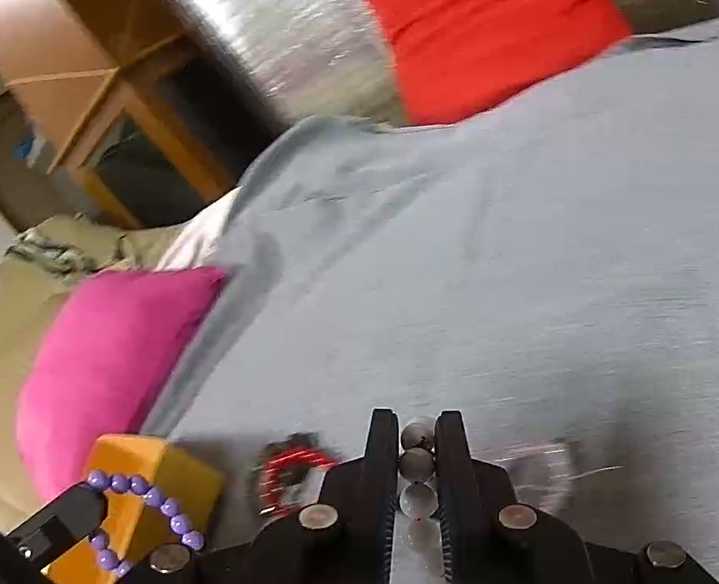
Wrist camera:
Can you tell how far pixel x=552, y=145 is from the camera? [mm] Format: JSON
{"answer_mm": 426}
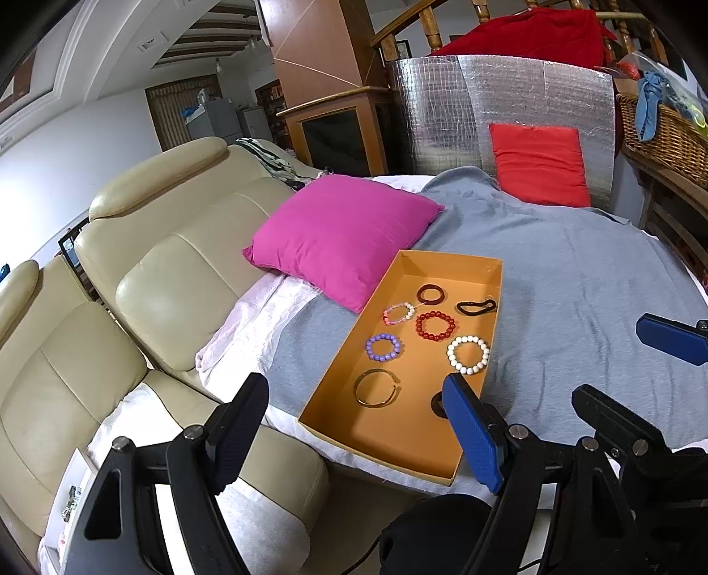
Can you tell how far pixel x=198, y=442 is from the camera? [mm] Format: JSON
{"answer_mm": 66}
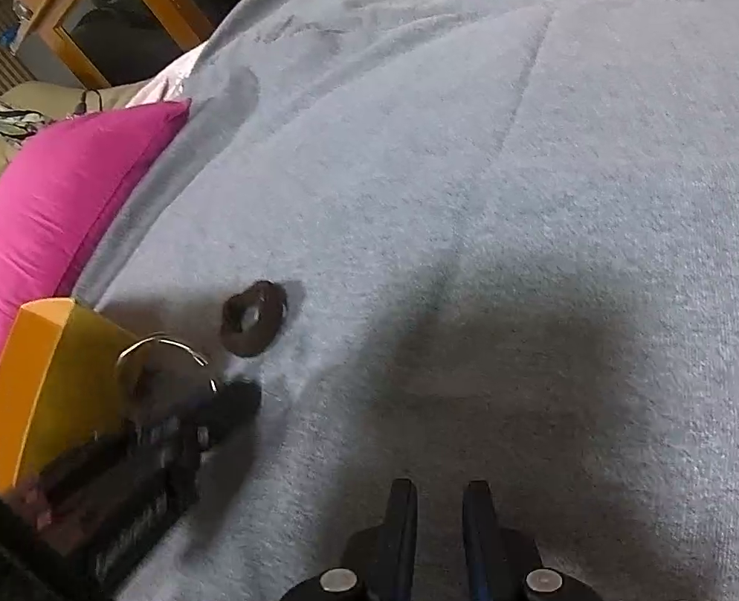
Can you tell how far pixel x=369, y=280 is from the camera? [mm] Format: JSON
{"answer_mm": 203}
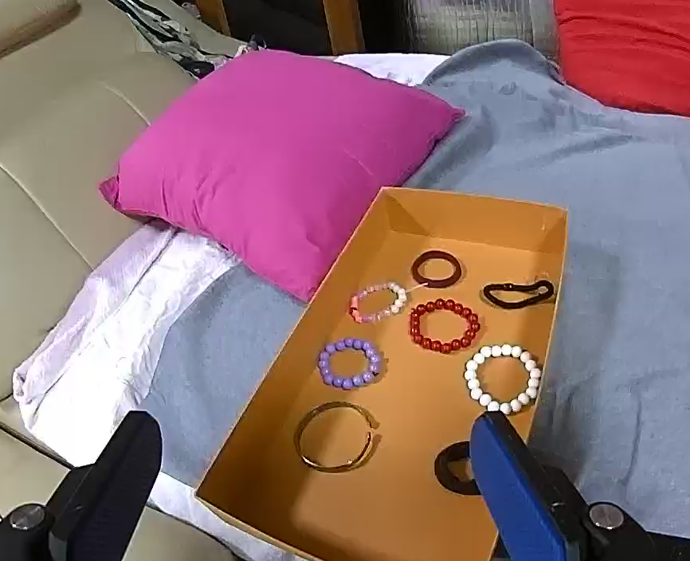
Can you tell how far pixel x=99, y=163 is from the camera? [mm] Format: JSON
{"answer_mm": 631}
